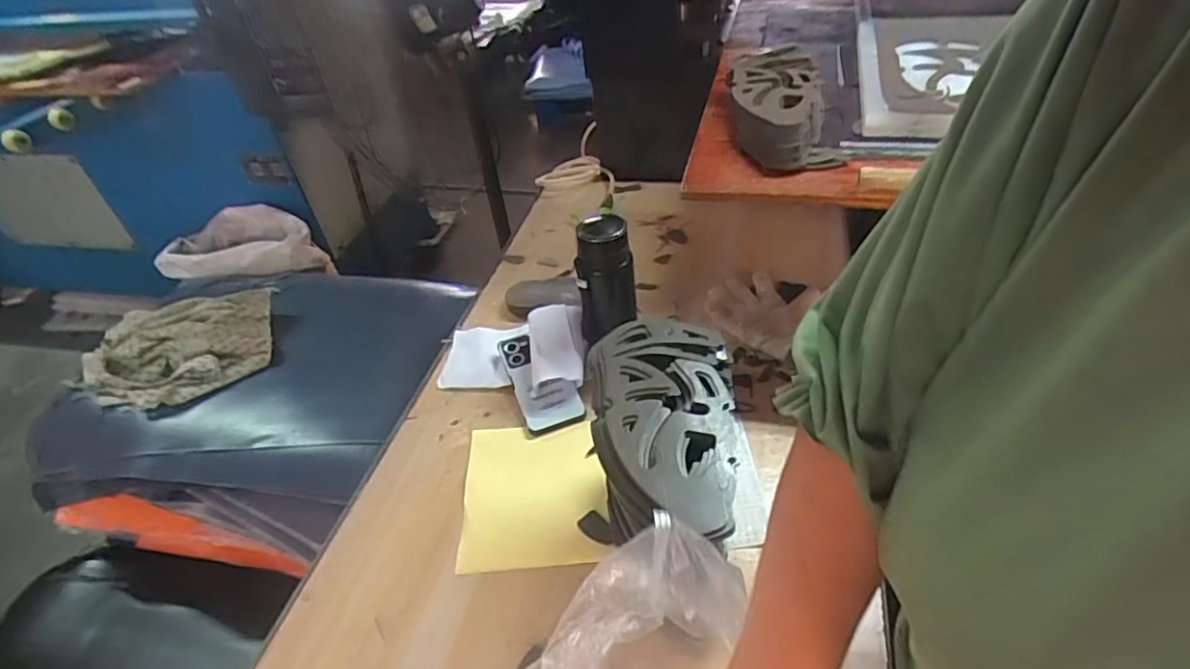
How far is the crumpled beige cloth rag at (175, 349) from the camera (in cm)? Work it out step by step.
Opposite edges: (77, 385), (273, 340)
Real size ≈ 42.1 cm
Size in the image = √((273 - 77)² + (385 - 340)²) = 201 px
Focal length ≈ 620 px
Distance from the camera = focal length × real size / size in the image = 620 × 42.1 / 201 = 129.9 cm
